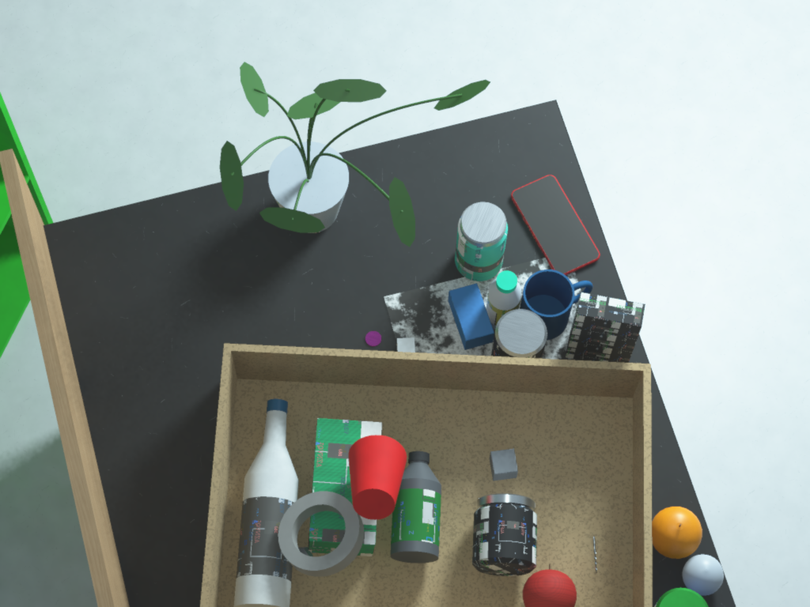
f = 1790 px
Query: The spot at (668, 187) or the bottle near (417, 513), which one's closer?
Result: The bottle near (417, 513), by the look of it.
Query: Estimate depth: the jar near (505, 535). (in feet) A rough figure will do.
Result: 8 feet, roughly.
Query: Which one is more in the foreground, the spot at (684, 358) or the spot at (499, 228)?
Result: The closer one is the spot at (499, 228).
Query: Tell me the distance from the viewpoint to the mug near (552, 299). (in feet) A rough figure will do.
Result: Estimated at 9 feet.
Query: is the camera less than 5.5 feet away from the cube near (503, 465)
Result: No
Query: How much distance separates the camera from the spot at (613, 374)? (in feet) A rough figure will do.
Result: About 8 feet from the camera.
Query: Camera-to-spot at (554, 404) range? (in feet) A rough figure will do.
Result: Maybe 9 feet.
